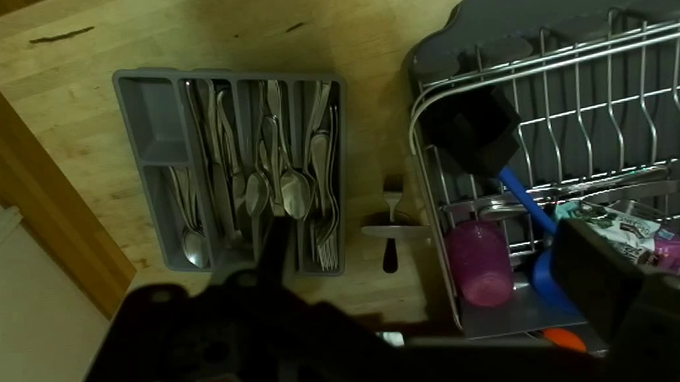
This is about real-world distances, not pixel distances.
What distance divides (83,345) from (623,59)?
223.3 cm

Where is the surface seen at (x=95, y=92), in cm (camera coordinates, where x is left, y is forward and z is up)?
(29.7, 57.8, 12.1)

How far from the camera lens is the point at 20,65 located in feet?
1.84

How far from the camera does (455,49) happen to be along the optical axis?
0.51m

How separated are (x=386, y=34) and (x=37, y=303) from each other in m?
1.95

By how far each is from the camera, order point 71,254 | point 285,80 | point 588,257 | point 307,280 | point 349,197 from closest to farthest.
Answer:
point 588,257, point 285,80, point 349,197, point 307,280, point 71,254

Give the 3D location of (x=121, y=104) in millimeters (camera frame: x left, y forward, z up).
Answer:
(245, 535, 98)

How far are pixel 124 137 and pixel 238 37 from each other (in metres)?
0.21

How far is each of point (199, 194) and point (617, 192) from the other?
1.638ft

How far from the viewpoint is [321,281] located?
2.491 ft

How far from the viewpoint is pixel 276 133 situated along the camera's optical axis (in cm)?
58.0

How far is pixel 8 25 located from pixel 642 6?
0.66m

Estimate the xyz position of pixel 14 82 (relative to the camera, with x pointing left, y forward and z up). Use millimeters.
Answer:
(394, 573, 131)

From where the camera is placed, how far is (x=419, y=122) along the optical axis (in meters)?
0.49

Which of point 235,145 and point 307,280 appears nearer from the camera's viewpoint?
point 235,145

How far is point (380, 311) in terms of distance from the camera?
794 millimetres

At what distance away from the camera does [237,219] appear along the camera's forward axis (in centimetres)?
67.0

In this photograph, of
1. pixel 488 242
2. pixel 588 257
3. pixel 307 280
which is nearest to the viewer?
pixel 588 257

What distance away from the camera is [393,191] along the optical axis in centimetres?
64.0

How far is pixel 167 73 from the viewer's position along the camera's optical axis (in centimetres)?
51.4

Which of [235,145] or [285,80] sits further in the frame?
[235,145]

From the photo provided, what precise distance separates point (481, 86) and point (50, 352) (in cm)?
206.5

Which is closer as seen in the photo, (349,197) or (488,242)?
(488,242)
